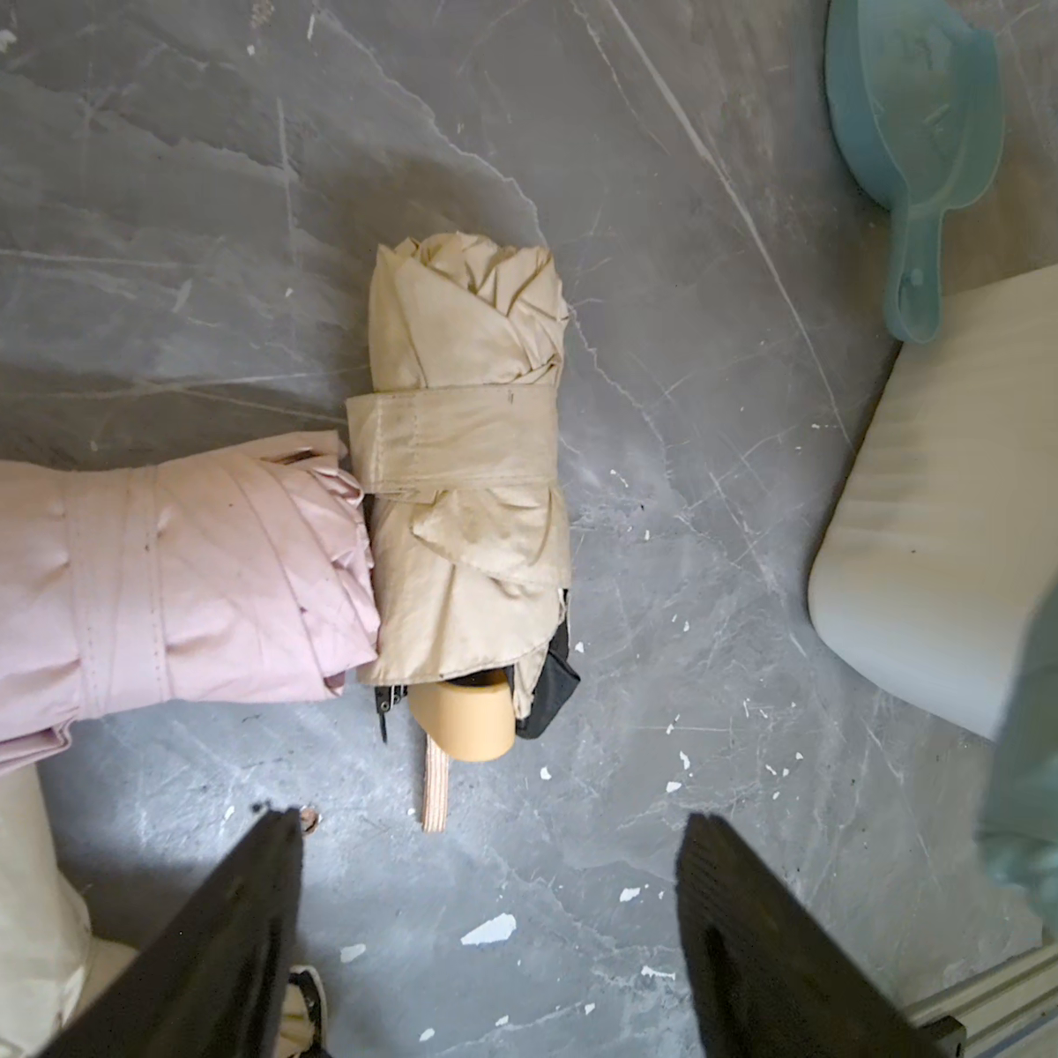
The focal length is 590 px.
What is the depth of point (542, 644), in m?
0.194
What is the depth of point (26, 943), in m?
0.144
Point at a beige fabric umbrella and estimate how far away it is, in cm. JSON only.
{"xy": [457, 428], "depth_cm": 18.3}
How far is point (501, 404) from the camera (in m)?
0.184
